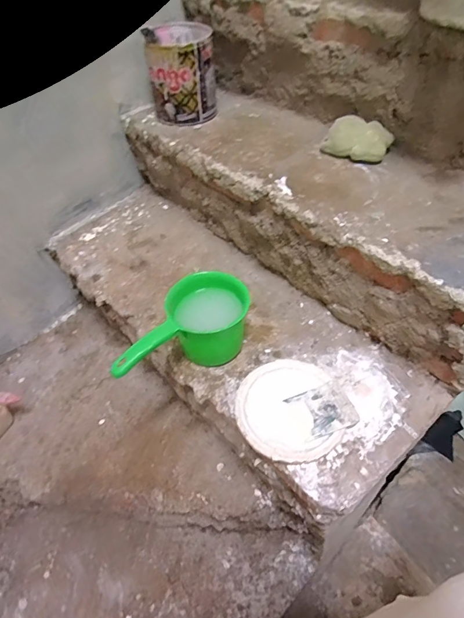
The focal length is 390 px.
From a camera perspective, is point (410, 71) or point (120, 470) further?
point (120, 470)

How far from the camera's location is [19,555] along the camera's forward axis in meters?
0.856

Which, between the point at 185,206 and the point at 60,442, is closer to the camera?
the point at 60,442

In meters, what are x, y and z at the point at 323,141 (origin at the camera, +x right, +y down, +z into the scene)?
(0.172, -0.316, 0.731)

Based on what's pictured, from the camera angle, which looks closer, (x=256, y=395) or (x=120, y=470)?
(x=256, y=395)

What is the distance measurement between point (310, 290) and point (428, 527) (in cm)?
92.9

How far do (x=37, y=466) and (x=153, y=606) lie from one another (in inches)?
14.66

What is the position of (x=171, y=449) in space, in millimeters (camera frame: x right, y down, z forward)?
(-127, 292, 809)

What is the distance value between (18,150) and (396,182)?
74.9 cm

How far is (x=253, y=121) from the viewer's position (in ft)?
2.700

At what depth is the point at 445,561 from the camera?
44.24 inches

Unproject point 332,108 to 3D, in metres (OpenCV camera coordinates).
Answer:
(0.197, -0.393, 0.759)

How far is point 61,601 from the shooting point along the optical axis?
804mm

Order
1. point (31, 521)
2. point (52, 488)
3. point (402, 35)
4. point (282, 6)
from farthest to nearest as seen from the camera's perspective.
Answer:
point (31, 521), point (52, 488), point (282, 6), point (402, 35)

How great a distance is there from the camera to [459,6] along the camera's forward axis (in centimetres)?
47.5

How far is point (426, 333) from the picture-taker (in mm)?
574

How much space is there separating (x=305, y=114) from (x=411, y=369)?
55.6 cm

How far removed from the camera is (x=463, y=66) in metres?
0.558

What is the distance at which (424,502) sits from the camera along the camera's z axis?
1.194 meters

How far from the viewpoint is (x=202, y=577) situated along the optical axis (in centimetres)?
81.9

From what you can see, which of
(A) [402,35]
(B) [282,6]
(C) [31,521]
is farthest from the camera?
(C) [31,521]

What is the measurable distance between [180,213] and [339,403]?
0.590 m

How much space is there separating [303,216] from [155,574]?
79.3 centimetres
